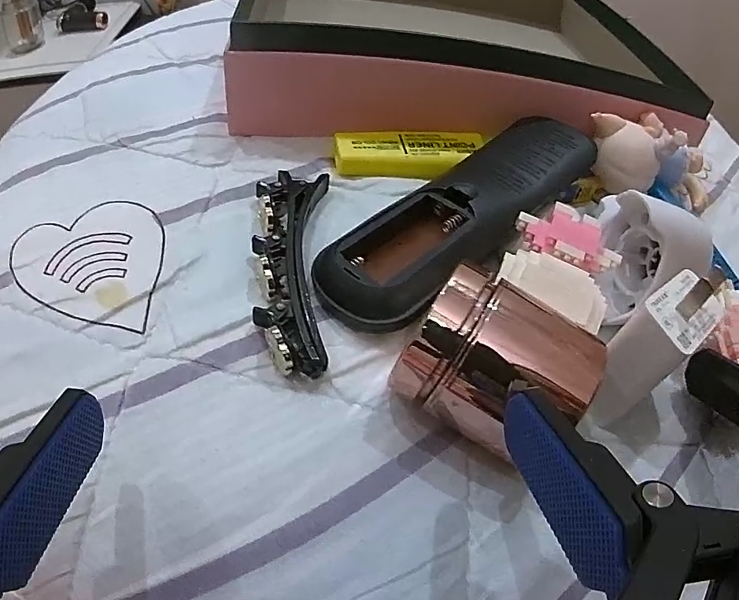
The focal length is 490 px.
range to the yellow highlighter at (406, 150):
215 mm
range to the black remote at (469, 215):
176 mm
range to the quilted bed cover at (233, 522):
118 mm
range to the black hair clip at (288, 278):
163 mm
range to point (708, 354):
153 mm
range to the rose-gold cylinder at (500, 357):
123 mm
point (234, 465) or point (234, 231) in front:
point (234, 465)
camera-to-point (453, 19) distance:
361 mm
